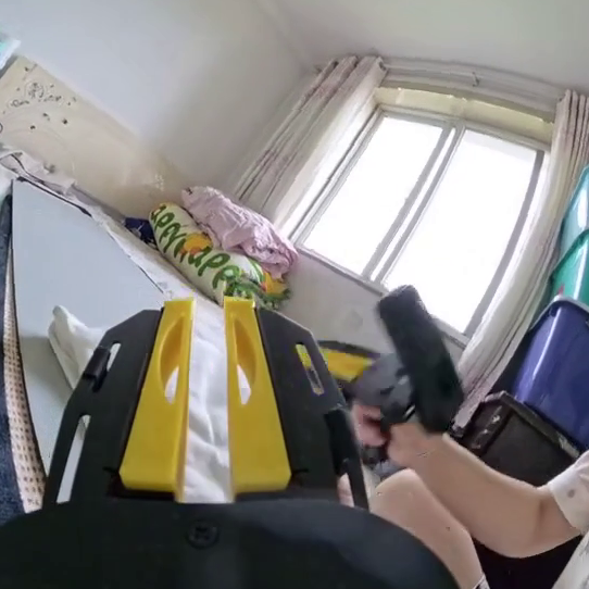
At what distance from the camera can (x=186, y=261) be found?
182.1 centimetres

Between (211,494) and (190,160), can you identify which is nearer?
(211,494)

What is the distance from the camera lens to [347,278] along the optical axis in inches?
83.95

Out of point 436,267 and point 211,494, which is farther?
point 436,267

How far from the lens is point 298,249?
2.361m

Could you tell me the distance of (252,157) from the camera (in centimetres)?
283.6

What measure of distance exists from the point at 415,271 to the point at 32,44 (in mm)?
3332

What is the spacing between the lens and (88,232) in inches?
40.84

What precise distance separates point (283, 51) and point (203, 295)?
2903 mm

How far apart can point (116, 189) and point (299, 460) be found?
2701 mm

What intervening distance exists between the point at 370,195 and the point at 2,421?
2.802 metres

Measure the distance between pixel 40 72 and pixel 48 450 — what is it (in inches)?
102.33

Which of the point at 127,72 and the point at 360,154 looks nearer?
the point at 127,72

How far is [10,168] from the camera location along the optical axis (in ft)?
3.727

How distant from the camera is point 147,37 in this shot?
179.7cm

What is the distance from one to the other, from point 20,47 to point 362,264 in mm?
3157

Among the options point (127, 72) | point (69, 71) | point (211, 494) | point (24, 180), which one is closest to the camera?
point (211, 494)

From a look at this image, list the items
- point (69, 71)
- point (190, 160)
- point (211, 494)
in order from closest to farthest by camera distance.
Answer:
point (211, 494) → point (69, 71) → point (190, 160)

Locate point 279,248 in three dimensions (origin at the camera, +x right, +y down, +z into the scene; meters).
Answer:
(-0.093, -0.311, 2.060)

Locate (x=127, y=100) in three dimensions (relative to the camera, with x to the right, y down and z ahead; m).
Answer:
(-1.262, -1.625, 1.935)

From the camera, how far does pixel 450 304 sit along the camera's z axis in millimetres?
2031

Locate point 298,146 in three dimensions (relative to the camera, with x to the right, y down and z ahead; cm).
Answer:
(8.7, -131.9, 258.8)

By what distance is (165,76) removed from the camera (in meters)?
2.070
